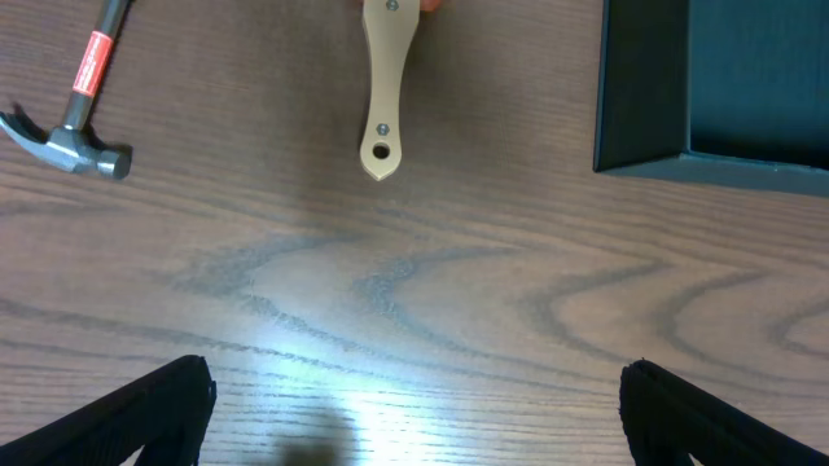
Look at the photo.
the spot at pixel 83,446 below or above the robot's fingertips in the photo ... Below.
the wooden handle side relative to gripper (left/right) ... Left.
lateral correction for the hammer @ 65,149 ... 0.191 metres left.
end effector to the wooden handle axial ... 0.172 metres.
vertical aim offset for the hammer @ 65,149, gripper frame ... 0.014 metres up.
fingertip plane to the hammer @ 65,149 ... 0.152 metres.
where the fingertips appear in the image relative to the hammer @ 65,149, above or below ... Below.
